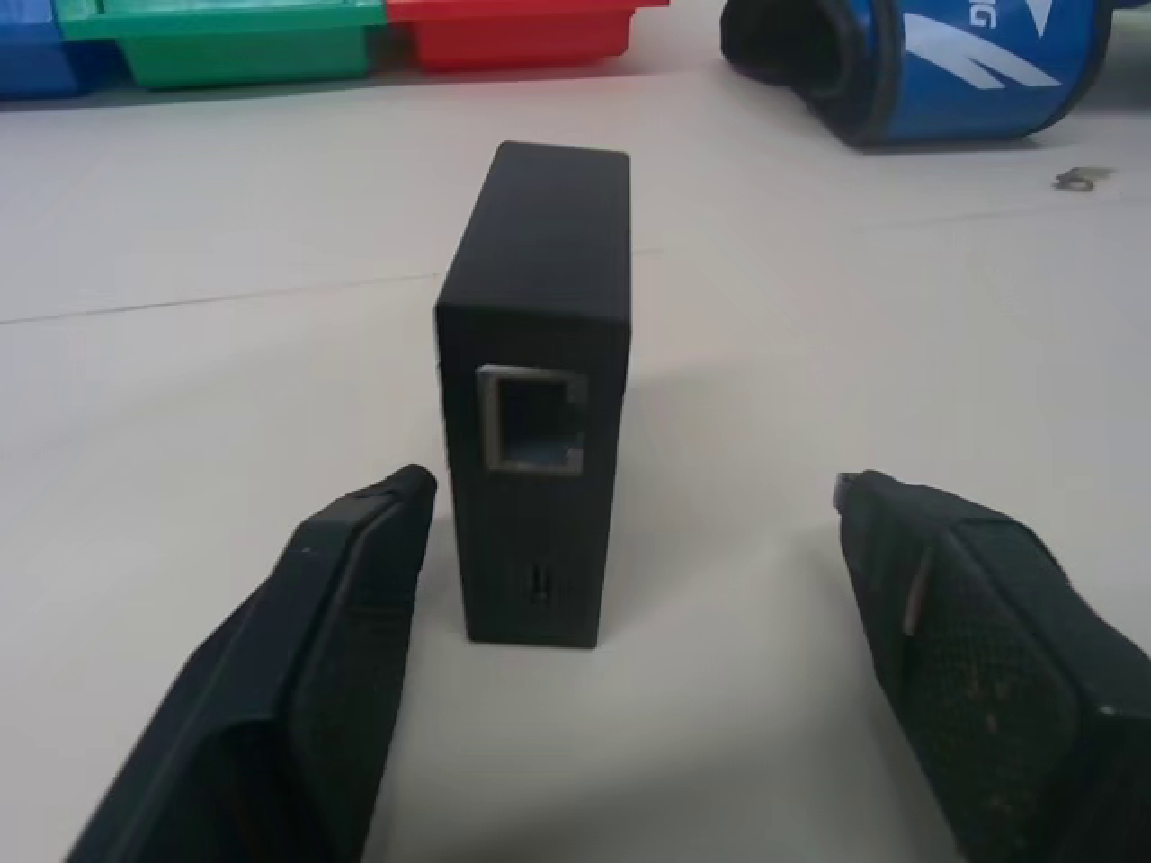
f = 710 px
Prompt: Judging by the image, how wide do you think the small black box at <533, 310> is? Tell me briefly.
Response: The true width of the small black box at <533, 310> is 1.9 cm.

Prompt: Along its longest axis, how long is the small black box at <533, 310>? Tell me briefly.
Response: The longest visible dimension of the small black box at <533, 310> is 7.4 cm.

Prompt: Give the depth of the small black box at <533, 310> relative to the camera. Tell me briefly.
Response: Along the camera's viewing axis, the small black box at <533, 310> is 7.0 cm out.

